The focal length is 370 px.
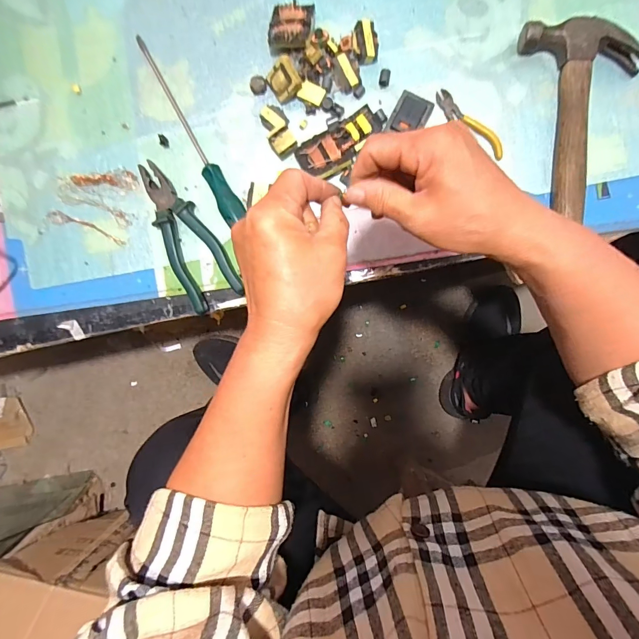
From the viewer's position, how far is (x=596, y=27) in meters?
0.402

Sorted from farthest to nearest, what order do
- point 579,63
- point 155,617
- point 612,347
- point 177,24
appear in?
point 177,24 > point 579,63 > point 612,347 > point 155,617

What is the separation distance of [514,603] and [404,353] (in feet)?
1.810

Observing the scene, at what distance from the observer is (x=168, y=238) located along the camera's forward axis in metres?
0.468

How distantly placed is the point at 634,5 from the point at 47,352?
1.095 meters

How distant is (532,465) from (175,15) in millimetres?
677

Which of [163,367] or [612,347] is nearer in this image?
[612,347]

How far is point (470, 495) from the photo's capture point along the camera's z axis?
0.291m

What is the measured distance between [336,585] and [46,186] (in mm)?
578

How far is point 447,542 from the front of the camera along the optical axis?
10.05 inches

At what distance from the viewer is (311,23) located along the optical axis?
0.439m

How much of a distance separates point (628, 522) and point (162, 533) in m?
0.297

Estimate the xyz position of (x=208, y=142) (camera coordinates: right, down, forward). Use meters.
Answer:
(-0.142, -0.228, 0.474)

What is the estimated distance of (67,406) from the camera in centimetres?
82.4

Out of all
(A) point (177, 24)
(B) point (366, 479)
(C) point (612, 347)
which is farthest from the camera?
(B) point (366, 479)

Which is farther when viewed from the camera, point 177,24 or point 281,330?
point 177,24

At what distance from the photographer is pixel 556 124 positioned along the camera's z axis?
1.403ft

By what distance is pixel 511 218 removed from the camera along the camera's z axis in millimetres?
226

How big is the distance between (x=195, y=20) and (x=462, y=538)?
2.059 ft

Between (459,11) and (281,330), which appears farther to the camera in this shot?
(459,11)

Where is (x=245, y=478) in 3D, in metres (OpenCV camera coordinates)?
(-0.048, 0.104, 0.241)

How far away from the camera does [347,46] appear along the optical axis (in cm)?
44.3

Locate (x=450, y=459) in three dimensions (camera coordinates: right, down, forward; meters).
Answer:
(0.265, 0.283, 0.748)
